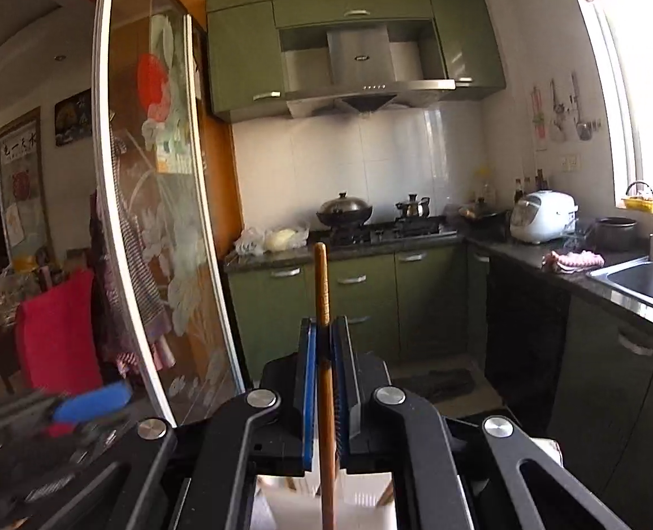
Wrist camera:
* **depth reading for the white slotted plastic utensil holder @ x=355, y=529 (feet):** 0.9
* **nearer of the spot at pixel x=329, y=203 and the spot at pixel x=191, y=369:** spot at pixel x=191, y=369
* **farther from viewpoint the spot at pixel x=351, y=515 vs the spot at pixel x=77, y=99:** spot at pixel x=77, y=99
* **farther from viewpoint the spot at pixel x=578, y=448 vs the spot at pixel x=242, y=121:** spot at pixel x=242, y=121
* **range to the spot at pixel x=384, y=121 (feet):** 6.9
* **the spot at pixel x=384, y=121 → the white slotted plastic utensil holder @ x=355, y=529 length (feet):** 7.3
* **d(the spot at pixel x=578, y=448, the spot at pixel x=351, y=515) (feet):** 3.3
